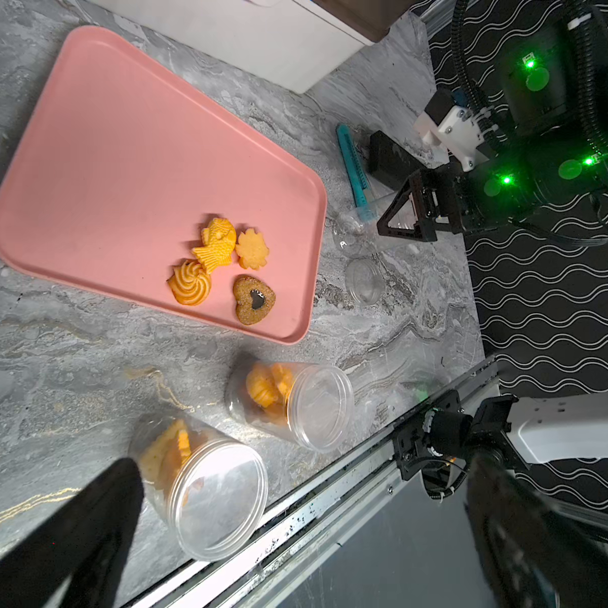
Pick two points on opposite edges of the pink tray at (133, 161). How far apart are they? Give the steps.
Actual span ≈ 21.8 cm
Edges: (134, 301), (221, 107)
Span in pixels = √((221 − 134)² + (301 − 107)²) = 213 px
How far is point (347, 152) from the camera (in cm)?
50.9
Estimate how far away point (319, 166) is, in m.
0.479
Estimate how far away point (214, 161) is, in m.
0.369
